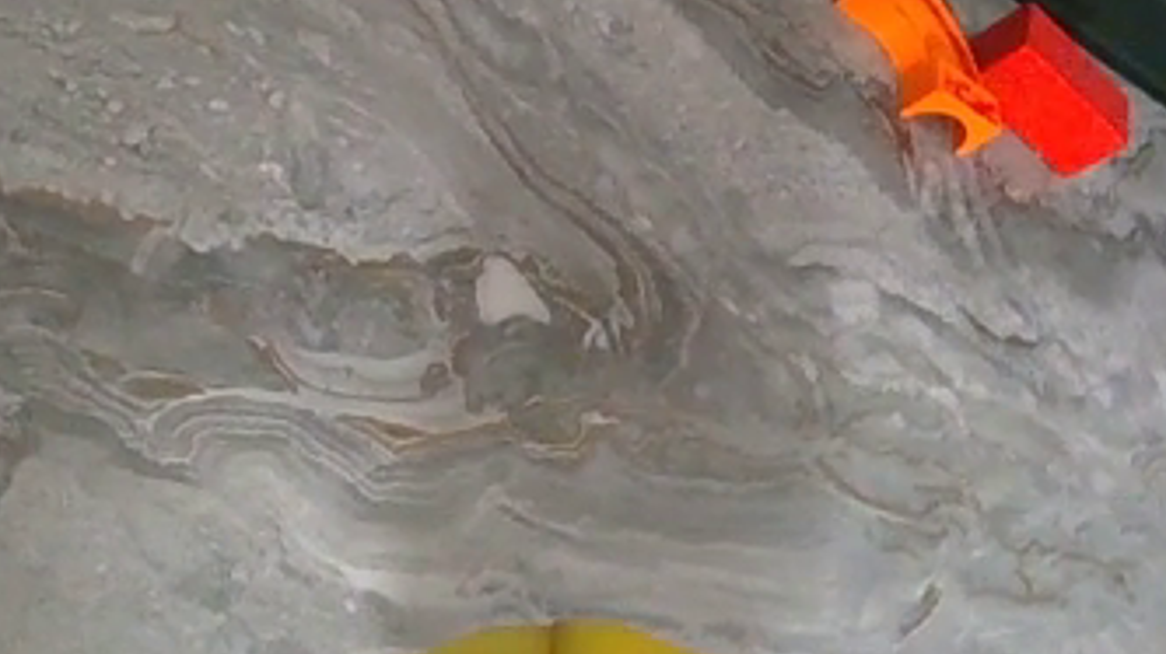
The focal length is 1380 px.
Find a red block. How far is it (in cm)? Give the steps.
Pixel: (1052, 89)
Edge pixels: (989, 32), (1111, 153)
Span in pixels = sqrt((1111 - 989)^2 + (153 - 32)^2) = 172 px
Physical span ≈ 6.5 cm
Depth = focal length * physical span / span in pixels = 1380 * 6.5 / 172 = 52.2 cm
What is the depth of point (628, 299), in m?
0.358
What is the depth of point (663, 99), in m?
0.404
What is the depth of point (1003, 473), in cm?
42.3
